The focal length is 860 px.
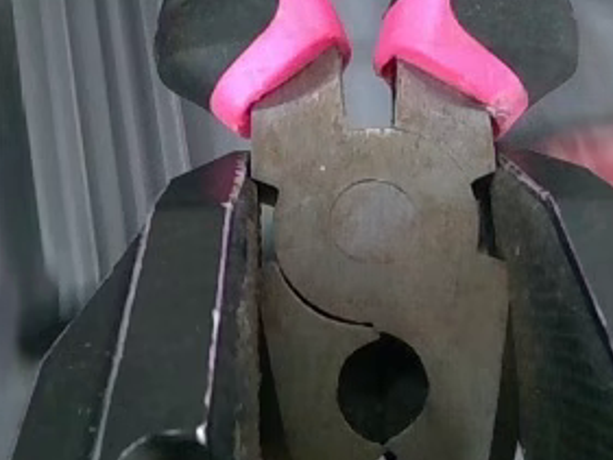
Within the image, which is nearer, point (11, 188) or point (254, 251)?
point (254, 251)

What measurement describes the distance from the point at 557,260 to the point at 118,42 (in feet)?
0.309

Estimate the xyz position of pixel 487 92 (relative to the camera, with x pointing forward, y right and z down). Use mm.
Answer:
(86, 18, -14)

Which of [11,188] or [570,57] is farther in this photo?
[11,188]

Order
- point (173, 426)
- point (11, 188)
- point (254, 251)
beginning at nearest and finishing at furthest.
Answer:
point (173, 426), point (254, 251), point (11, 188)

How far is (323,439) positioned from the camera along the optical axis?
0.086 metres

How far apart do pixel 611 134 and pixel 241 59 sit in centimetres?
7.8

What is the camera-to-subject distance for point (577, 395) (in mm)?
68

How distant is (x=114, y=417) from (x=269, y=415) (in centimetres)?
2.8

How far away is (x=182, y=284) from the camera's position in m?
0.069

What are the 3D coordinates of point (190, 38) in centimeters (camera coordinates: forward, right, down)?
(8.7, -1.2, -2.0)

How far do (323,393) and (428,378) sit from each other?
0.036 ft

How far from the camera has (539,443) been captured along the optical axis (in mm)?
78

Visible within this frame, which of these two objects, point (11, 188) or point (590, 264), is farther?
point (11, 188)

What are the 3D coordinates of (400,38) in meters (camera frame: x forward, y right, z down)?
(0.087, 0.010, -0.020)

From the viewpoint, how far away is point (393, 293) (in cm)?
8.5

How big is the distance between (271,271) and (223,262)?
0.015m

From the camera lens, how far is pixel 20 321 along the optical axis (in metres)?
0.146

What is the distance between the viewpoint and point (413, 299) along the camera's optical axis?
0.279ft

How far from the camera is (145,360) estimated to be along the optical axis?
63 mm

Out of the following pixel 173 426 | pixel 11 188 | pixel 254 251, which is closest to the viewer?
pixel 173 426

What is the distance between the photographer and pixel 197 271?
0.230 feet

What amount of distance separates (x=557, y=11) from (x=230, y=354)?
1.99 inches
